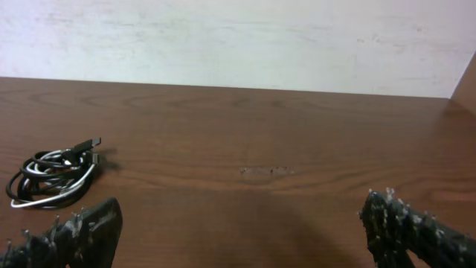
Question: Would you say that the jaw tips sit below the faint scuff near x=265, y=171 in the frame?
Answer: yes

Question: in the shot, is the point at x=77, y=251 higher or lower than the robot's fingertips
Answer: lower

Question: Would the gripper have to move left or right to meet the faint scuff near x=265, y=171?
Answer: right

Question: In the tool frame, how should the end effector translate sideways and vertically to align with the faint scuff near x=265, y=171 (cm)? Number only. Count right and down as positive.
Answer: (4, 13)

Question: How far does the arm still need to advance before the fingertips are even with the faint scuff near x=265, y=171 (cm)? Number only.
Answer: 23

